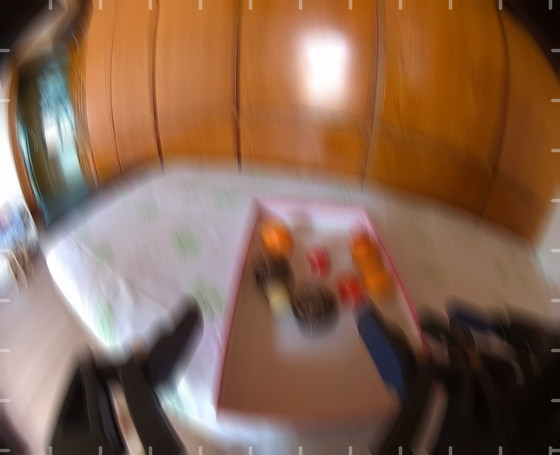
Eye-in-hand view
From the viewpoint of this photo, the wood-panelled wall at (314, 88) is 43.6 centimetres away.
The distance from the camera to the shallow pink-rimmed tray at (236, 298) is 20.9 centimetres.
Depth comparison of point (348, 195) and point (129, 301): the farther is point (348, 195).
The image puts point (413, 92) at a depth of 34.7 centimetres.
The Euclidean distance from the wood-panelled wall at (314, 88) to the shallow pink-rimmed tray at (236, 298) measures 52.3 centimetres.
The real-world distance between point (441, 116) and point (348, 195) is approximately 34.3 centimetres.
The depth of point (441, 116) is 34.9 centimetres.
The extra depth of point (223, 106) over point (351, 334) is 34.2 centimetres.
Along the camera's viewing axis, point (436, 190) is 46.4 centimetres out.
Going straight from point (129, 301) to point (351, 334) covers 26.5 centimetres.
